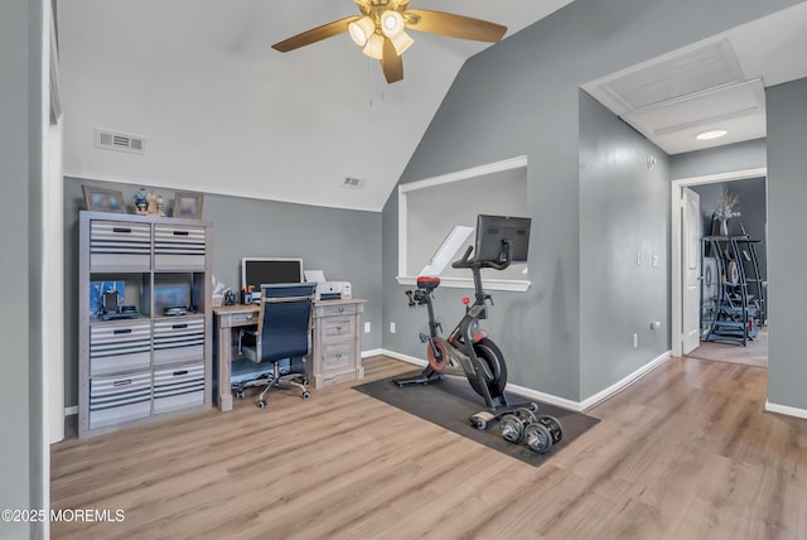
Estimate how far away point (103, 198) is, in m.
2.85
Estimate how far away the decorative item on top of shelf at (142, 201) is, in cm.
300.6
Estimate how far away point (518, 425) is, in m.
2.41
